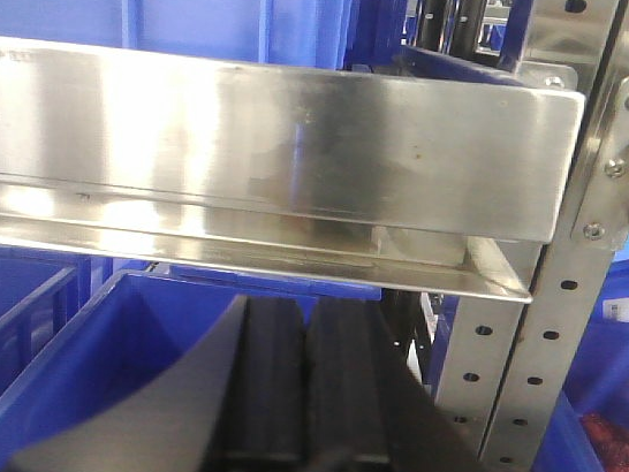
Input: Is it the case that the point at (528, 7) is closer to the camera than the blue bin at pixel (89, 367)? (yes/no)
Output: yes
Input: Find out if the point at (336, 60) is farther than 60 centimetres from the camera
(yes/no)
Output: no
